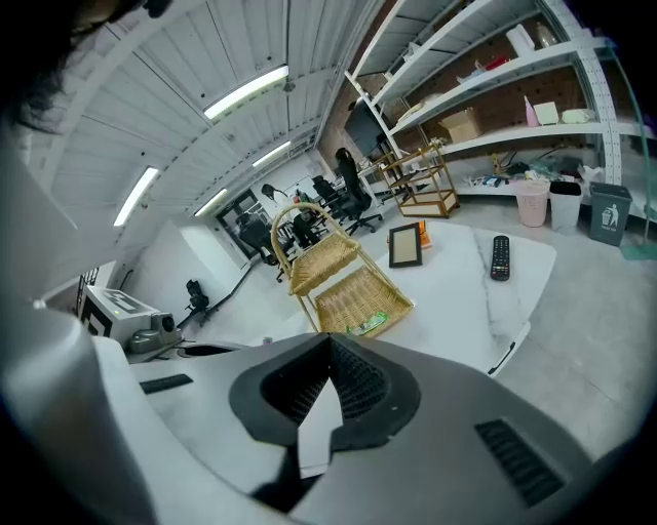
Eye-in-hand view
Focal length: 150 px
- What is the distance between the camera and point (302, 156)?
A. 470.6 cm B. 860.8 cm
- A
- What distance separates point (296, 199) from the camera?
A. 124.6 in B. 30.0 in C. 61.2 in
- A
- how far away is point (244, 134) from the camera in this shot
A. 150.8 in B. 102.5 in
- B
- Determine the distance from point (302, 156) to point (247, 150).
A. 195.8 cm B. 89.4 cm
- A
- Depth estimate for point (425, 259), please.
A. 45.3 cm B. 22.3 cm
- A
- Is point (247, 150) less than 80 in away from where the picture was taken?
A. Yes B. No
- B
